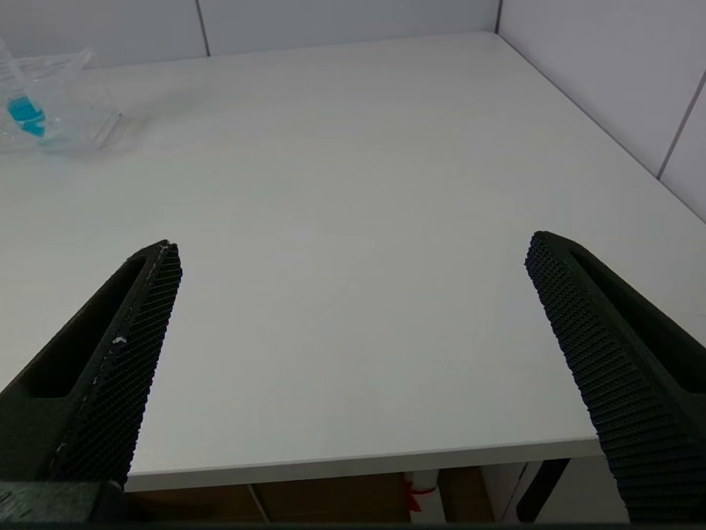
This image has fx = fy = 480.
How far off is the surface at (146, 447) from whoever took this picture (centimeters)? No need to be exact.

25

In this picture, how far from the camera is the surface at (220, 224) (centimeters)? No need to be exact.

39

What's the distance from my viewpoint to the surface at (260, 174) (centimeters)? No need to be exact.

44

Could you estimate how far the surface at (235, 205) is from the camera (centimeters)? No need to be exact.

41

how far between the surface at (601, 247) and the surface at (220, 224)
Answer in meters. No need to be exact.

0.29

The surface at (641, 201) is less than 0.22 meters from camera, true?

no

